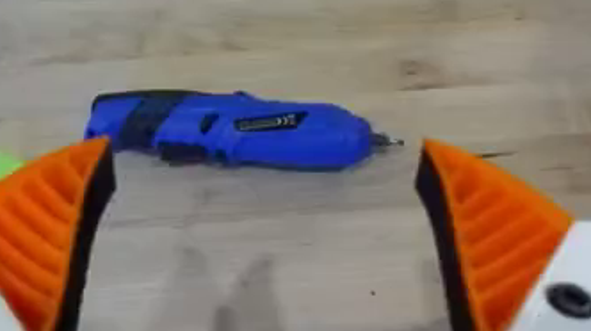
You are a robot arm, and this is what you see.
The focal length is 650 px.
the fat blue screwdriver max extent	8.8 inches.
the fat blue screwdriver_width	1.9 inches.
